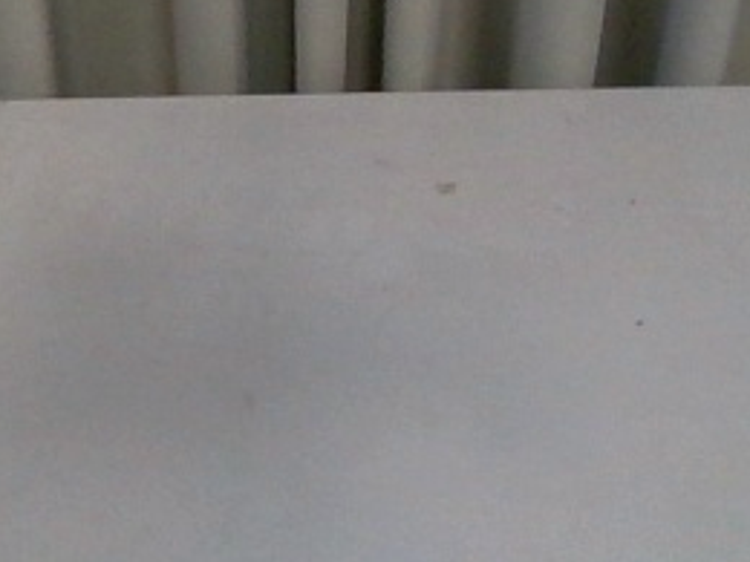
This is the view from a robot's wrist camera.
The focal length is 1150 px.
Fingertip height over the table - 180mm.
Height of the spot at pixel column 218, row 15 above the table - 31mm.
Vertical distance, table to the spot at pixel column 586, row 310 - 0mm.
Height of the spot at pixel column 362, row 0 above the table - 37mm.
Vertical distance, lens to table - 251mm.
